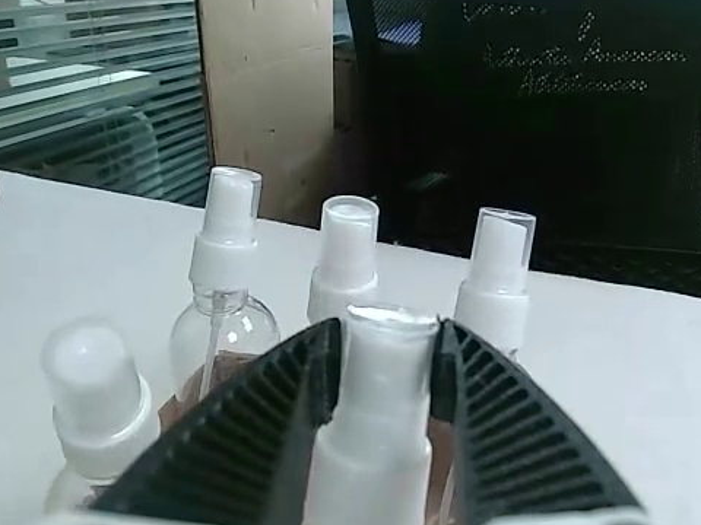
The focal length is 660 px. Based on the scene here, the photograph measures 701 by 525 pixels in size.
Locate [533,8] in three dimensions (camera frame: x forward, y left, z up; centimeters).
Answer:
(56.7, -16.2, 22.6)

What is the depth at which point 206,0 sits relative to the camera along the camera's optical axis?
1083mm

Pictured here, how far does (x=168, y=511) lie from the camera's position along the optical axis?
0.283 feet

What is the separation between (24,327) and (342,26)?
49.80 inches

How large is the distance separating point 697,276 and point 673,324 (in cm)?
30.0

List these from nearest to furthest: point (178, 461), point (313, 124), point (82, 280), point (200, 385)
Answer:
1. point (178, 461)
2. point (200, 385)
3. point (82, 280)
4. point (313, 124)

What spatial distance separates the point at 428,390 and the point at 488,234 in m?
0.081

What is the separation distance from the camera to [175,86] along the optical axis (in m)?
1.150

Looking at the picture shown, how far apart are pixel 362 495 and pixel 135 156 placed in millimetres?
1053

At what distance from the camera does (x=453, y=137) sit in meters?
0.683

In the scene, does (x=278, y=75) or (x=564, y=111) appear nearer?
(x=564, y=111)

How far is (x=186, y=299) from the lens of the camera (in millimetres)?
449

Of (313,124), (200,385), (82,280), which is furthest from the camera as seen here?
(313,124)

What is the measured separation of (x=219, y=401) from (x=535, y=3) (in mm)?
547

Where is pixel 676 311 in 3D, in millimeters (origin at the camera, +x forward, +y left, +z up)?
(419, -214, -32)

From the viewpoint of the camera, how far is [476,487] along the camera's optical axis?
9.0 centimetres

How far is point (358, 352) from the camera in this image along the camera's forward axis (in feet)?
0.444

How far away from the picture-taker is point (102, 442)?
156 millimetres

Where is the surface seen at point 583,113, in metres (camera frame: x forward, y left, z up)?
(0.611, -0.223, 0.143)

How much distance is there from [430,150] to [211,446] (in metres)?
0.632

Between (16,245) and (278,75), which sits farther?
(278,75)

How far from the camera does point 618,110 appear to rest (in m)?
0.596
